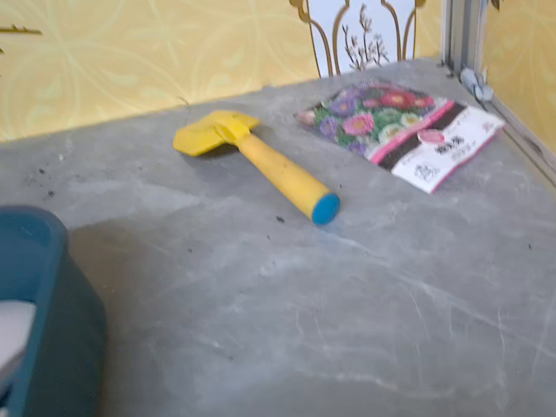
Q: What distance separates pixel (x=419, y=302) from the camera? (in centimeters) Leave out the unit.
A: 23.3
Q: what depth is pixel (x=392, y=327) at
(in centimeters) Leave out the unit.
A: 22.5
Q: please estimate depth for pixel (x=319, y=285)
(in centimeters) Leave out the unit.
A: 26.2
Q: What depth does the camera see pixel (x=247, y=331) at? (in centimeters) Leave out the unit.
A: 25.1
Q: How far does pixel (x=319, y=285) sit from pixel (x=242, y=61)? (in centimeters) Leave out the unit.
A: 30.8
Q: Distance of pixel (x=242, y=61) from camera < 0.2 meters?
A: No.
